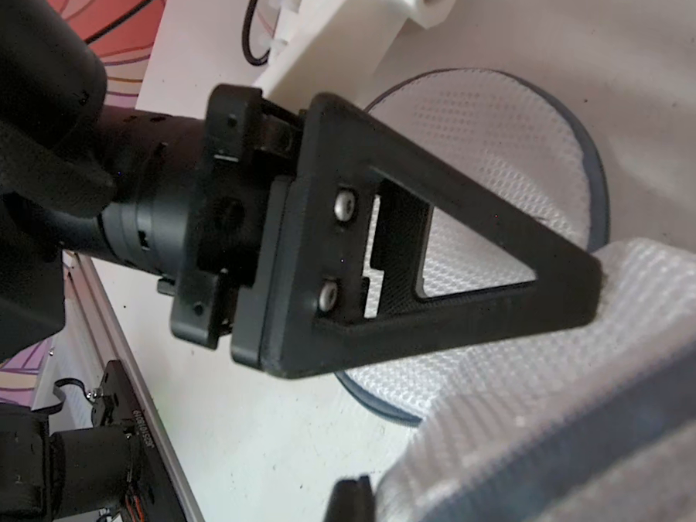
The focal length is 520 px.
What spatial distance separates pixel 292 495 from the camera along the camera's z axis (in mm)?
338

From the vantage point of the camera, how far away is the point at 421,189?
0.139m

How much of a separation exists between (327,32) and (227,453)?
0.316 metres

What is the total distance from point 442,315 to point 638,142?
0.114 m

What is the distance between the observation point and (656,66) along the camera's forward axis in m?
0.188

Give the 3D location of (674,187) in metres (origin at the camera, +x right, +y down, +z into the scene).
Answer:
(0.121, -0.025, 0.181)

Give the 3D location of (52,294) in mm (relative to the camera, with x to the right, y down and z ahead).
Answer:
(-114, 11, 215)

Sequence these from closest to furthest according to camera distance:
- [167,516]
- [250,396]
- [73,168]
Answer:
1. [73,168]
2. [250,396]
3. [167,516]

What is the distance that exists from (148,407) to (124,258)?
33.7 cm

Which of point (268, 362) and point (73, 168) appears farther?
point (73, 168)

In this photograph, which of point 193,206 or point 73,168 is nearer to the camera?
point 193,206

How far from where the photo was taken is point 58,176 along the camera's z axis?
16.8 centimetres

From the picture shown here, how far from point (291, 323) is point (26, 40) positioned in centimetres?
10.6

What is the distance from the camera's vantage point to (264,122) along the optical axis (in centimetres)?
14.4

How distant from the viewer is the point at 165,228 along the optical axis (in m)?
0.178

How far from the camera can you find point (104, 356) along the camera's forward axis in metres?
0.591

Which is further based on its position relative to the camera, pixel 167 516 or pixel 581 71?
pixel 167 516

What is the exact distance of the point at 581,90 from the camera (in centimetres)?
21.0

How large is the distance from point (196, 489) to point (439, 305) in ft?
1.126

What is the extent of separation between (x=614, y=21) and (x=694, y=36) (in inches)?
1.31

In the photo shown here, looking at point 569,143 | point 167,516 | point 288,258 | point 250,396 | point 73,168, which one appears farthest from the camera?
point 167,516

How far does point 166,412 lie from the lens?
475mm

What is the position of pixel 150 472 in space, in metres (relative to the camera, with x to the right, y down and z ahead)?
(-0.161, 0.161, 0.462)
